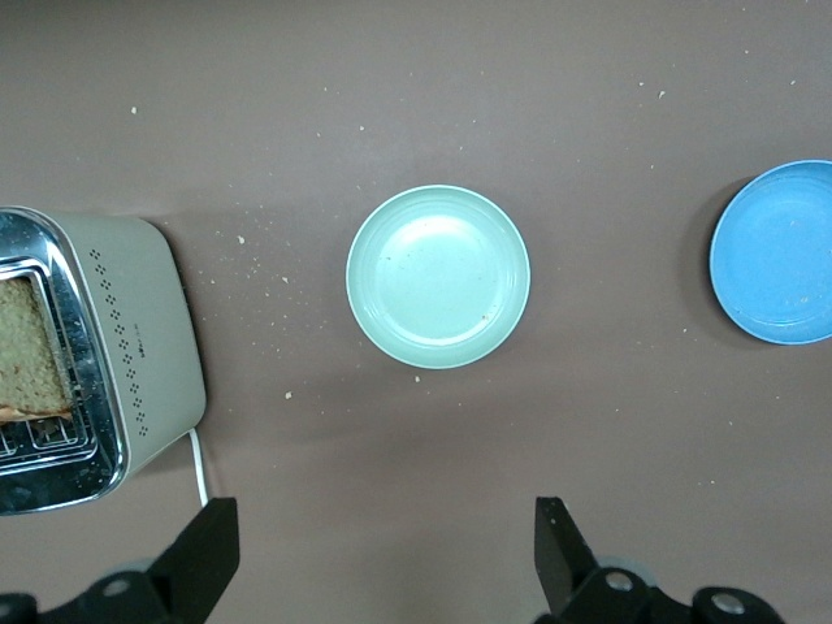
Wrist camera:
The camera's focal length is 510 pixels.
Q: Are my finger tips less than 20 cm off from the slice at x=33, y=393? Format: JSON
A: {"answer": false}
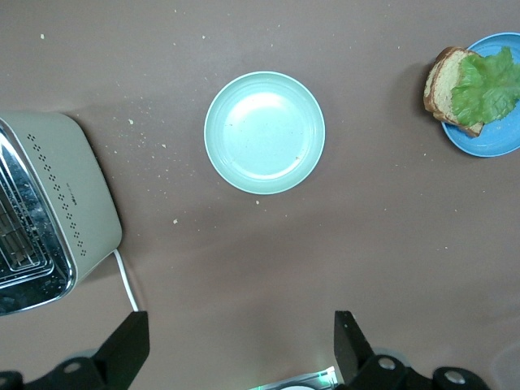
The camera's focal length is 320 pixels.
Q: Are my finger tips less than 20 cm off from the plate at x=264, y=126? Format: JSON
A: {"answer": false}
